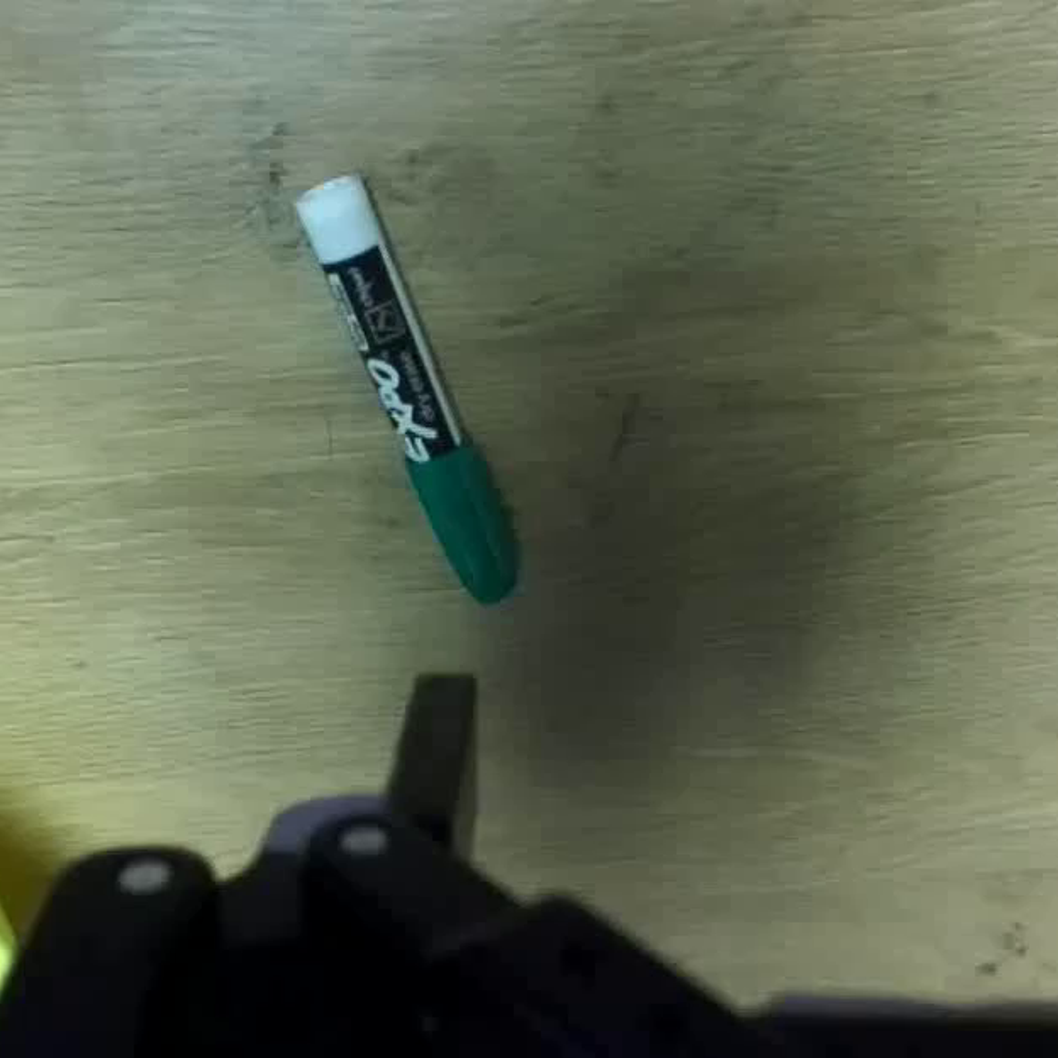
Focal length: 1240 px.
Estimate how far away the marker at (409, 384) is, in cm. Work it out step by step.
Real span ≈ 12.9 cm
Endpoints: (322, 184), (502, 597)
Span in the image = √((502 − 322)² + (597 − 184)²) = 451 px
Distance = focal length × real span ÷ span in the image = 1240 × 12.9 ÷ 451 = 35.5 cm
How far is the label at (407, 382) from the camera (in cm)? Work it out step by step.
Real span ≈ 5.9 cm
Endpoints: (351, 258), (440, 454)
Span in the image = √((440 − 351)² + (454 − 258)²) = 215 px
Distance = focal length × real span ÷ span in the image = 1240 × 5.9 ÷ 215 = 34.0 cm
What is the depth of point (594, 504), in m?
0.377
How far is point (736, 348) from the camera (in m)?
0.359
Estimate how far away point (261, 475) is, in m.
0.360
